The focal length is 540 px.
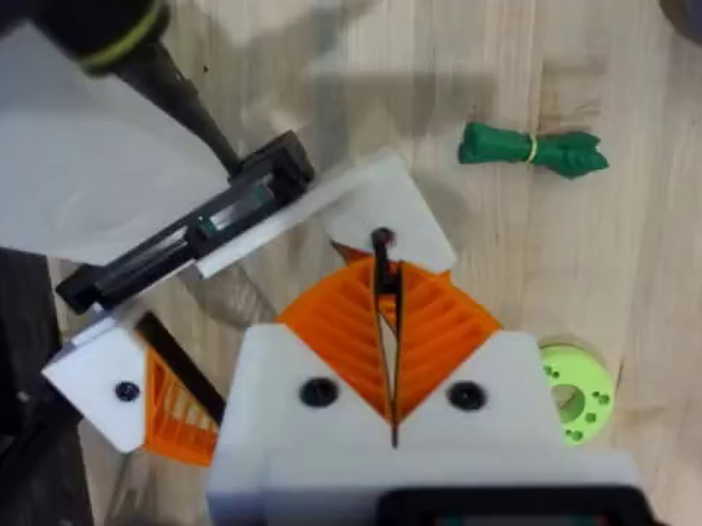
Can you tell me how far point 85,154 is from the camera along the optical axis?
0.139 meters

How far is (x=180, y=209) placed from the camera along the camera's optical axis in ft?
0.614

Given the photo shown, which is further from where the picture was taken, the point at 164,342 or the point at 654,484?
the point at 654,484

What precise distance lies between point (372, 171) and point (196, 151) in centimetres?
6.3

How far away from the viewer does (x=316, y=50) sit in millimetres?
363

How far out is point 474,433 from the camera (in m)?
0.126

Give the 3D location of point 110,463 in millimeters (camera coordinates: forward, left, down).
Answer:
(457, 199, 167)

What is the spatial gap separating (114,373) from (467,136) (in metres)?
0.266

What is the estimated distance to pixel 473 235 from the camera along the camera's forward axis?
0.404m

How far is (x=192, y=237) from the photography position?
0.197m

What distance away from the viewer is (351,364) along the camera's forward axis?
0.156m

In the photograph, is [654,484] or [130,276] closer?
[130,276]

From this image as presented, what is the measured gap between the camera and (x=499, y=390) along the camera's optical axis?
13.9 cm

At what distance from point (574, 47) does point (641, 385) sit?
0.283 m

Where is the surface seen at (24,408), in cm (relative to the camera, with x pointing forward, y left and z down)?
(139.7, 82.1, 36.6)

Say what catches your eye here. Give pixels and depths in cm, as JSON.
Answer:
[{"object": "green vegetable", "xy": [534, 149], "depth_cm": 36.1}, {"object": "screw", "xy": [383, 240], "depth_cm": 21.0}]

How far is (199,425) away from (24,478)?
0.509ft

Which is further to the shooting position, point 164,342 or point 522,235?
point 522,235
